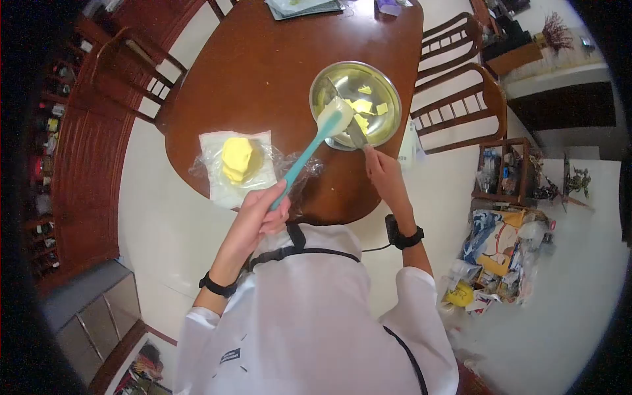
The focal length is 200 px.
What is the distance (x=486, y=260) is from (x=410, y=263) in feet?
5.019

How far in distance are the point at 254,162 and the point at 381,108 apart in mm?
414

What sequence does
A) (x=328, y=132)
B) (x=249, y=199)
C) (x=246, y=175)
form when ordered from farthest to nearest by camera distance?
1. (x=246, y=175)
2. (x=328, y=132)
3. (x=249, y=199)

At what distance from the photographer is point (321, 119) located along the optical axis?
341mm

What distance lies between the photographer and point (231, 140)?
48.8cm

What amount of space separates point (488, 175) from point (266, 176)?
1.889 m

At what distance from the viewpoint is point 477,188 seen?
1532mm

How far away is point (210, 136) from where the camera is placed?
1.768 feet

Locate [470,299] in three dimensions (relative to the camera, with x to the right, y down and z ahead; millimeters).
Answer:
(1370, 995, 1388)

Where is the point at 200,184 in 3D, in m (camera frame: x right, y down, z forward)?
(-0.411, -0.037, 0.557)

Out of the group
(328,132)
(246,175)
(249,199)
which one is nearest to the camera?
(249,199)

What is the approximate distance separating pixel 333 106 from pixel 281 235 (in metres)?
0.324

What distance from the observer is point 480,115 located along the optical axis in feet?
1.948

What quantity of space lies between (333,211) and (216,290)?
43.3cm

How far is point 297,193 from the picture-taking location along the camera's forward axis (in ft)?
1.965

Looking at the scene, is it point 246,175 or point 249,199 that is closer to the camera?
point 249,199

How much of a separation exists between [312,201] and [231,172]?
0.843 ft

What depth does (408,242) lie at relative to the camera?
384mm

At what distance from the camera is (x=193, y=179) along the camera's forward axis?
1.793 feet

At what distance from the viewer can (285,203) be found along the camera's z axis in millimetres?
308

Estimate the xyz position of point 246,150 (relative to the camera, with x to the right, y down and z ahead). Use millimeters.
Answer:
(-215, -119, 494)
